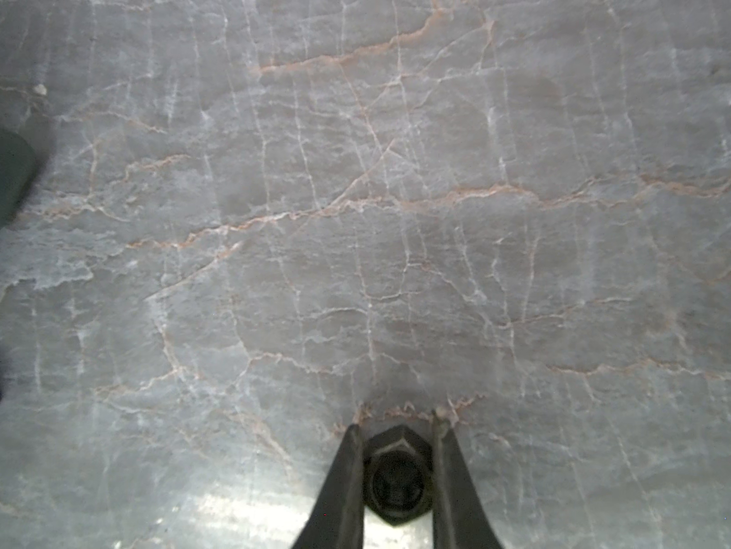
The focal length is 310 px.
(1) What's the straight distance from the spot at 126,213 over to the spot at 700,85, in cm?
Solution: 19.6 centimetres.
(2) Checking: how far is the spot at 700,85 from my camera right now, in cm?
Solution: 8.9 centimetres.
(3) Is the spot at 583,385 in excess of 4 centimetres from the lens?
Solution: Yes.
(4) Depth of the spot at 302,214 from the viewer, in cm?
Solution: 10.5 centimetres.
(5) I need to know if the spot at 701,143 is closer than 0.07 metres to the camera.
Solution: No.
